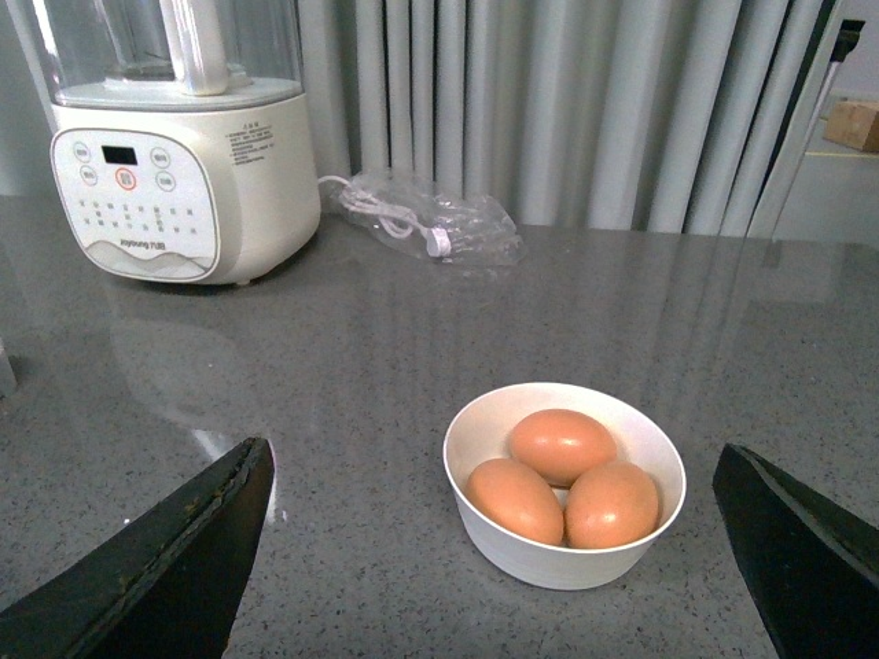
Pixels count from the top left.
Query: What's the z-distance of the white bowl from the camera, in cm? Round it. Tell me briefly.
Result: Roughly 30 centimetres.
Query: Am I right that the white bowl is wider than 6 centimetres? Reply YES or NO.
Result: YES.
